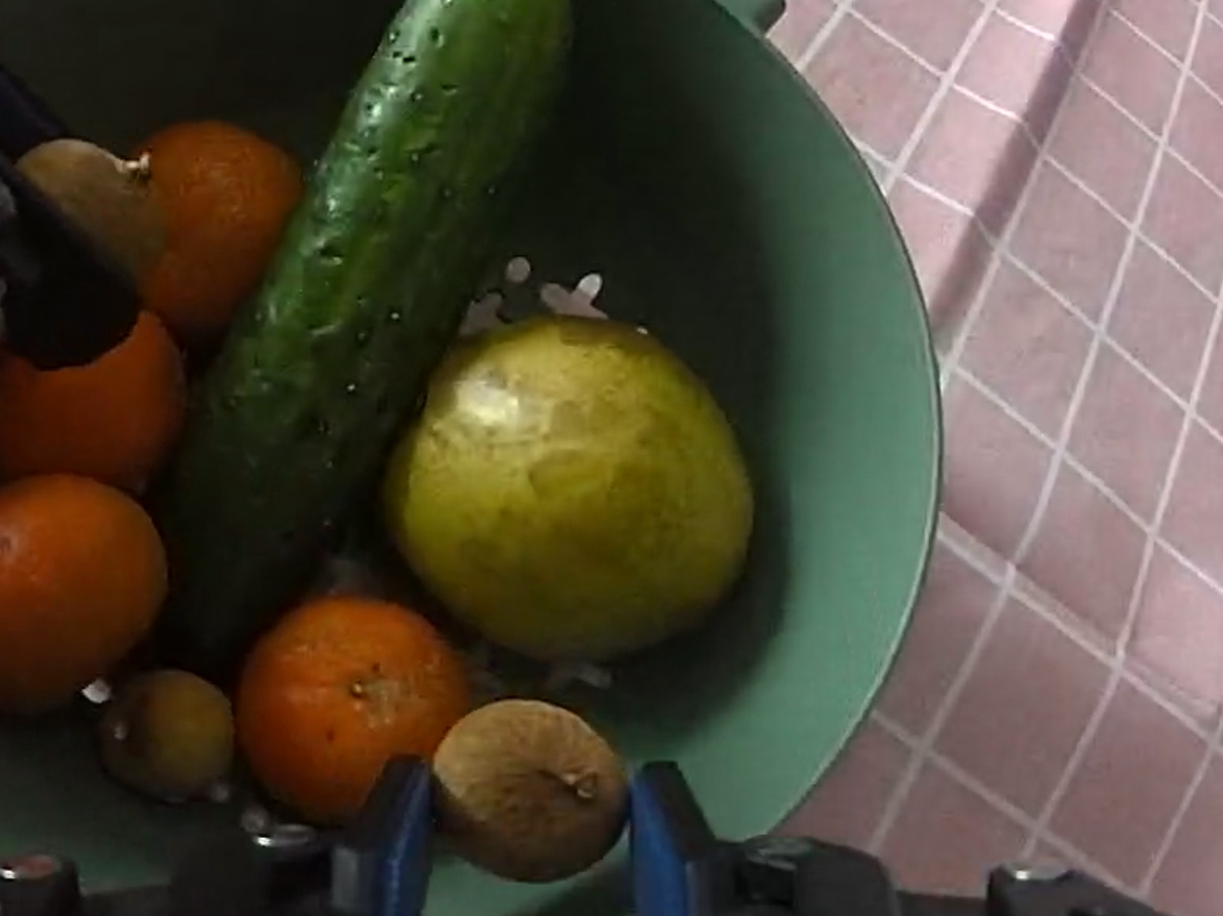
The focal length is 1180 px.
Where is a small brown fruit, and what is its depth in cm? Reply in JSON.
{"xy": [531, 782], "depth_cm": 13.8}
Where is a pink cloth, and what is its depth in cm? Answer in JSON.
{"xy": [1200, 661], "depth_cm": 28.5}
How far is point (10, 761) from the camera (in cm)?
18.0
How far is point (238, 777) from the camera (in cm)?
21.3
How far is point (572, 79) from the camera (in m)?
0.228
